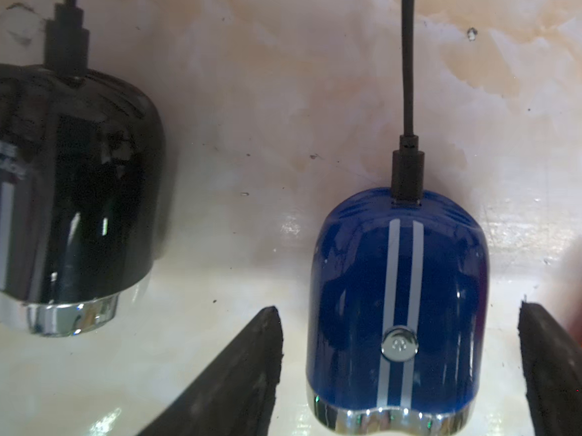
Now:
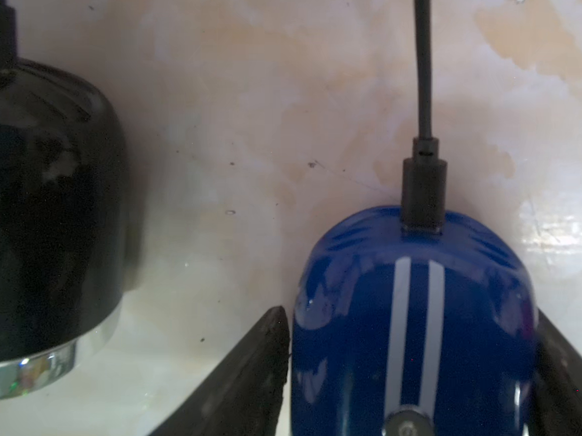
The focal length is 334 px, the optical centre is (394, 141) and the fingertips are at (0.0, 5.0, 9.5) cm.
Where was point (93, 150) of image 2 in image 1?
[144, 141]
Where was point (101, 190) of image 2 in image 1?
[148, 173]
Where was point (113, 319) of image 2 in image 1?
[146, 279]
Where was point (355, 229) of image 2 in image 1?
[357, 204]
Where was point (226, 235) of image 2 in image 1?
[240, 212]
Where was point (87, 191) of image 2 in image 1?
[139, 174]
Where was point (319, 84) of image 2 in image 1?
[320, 94]
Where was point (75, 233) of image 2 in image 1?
[127, 207]
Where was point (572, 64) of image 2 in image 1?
[509, 86]
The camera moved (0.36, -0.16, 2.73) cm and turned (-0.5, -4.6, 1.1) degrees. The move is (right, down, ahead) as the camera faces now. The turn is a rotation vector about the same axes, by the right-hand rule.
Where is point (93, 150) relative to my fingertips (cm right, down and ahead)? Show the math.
Match in image 1: (144, 141)
Lens distortion: small
Without the rotation = (144, 141) rotated by (0.5, 4.6, -1.1) degrees = (184, 142)
Shift in x = 184 - 93 = 91 px
Pixels from centre = 184 - 394 = -210 px
Depth = (focal length * move right - pixels from centre * move ahead) / shift = (334 * 0.36 - (-210) * 2.73) / 91 = (120.24 - (-573.3)) / 91 = 693.54 / 91 = 7.6 cm
Right of the camera = (x - centre x) * depth / focal length = (93 - 394) * 7.6 / 334 = -6.8 cm
Down from the camera = (y - centre y) * depth / focal length = (150 - 141) * 7.6 / 334 = 0.2 cm
From the fingertips = (right, down, depth) - fingertips = (-6.8, 0.2, 7.6) - (0.0, 5.0, 9.5) = (-6.8, -4.8, -1.9) cm
Would closing now pinch that exact spot? no
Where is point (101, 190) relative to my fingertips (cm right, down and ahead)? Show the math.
Match in image 1: (148, 173)
Lens distortion: small
Without the rotation = (148, 173) rotated by (0.5, 4.6, -1.1) degrees = (188, 173)
Shift in x = 188 - 101 = 87 px
Pixels from centre = 188 - 394 = -206 px
Depth = (focal length * move right - pixels from centre * move ahead) / shift = (334 * 0.36 - (-206) * 2.73) / 87 = (120.24 - (-562.38)) / 87 = 682.62 / 87 = 7.8 cm
Right of the camera = (x - centre x) * depth / focal length = (101 - 394) * 7.8 / 334 = -6.8 cm
Down from the camera = (y - centre y) * depth / focal length = (190 - 141) * 7.8 / 334 = 1.1 cm
From the fingertips = (right, down, depth) - fingertips = (-6.8, 1.1, 7.8) - (0.0, 5.0, 9.5) = (-6.8, -3.9, -1.7) cm
Would closing now pinch that exact spot? no
